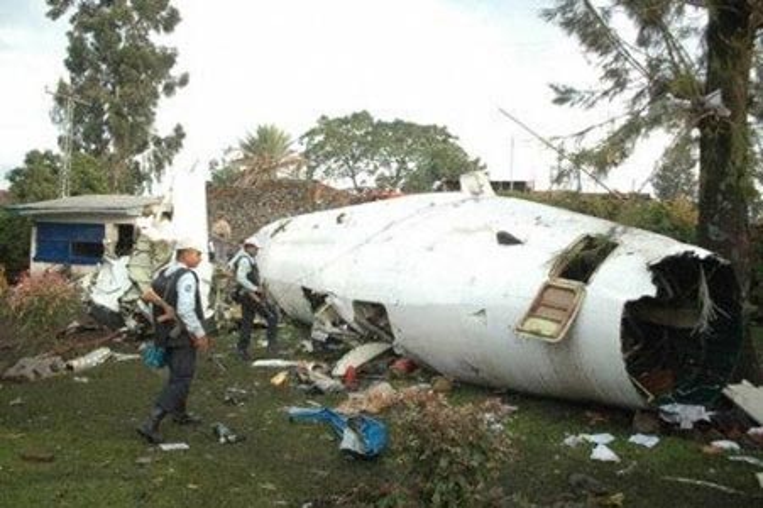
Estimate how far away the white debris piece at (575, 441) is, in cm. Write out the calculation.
Edges: (562, 444), (582, 435)
Actual size: about 21.5 cm
Size in the image = sqrt((582 - 562)^2 + (444 - 435)^2) = 22 px
Focal length: about 900 px
Distance = focal length * actual size / size in the image = 900 * 21.5 / 22 = 879.5 cm
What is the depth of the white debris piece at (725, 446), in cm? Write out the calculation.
Edges: (710, 443), (740, 448)
Actual size: about 29.9 cm
Size in the image = sqrt((740 - 710)^2 + (448 - 443)^2) = 30 px
Distance = focal length * actual size / size in the image = 900 * 29.9 / 30 = 897.0 cm
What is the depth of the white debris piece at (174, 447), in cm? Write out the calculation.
Edges: (158, 447), (189, 446)
Actual size: about 30.2 cm
Size in the image = sqrt((189 - 158)^2 + (447 - 446)^2) = 31 px
Distance = focal length * actual size / size in the image = 900 * 30.2 / 31 = 876.8 cm
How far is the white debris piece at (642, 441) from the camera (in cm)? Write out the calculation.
Edges: (628, 438), (659, 442)
Actual size: about 30.6 cm
Size in the image = sqrt((659 - 628)^2 + (442 - 438)^2) = 31 px
Distance = focal length * actual size / size in the image = 900 * 30.6 / 31 = 888.4 cm
